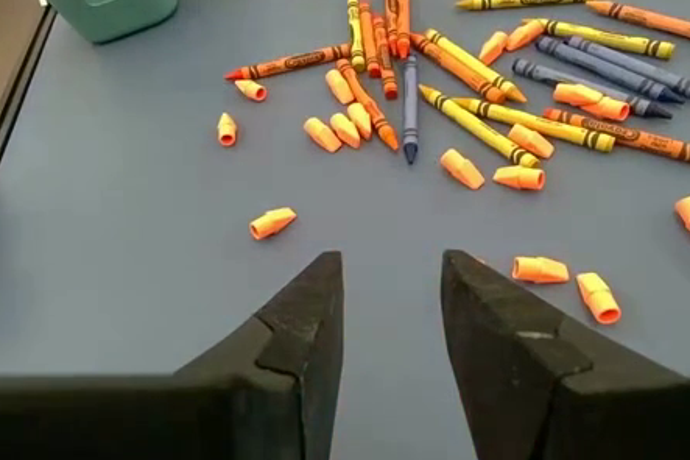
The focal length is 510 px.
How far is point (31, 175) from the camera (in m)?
0.350
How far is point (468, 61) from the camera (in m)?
0.319
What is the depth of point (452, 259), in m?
0.099
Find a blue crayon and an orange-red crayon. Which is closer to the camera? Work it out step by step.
Blue crayon: at (553, 47), depth ≈ 31.5 cm
Orange-red crayon: at (324, 55), depth ≈ 35.6 cm
Comparison: 31.5 < 35.6
Answer: blue crayon
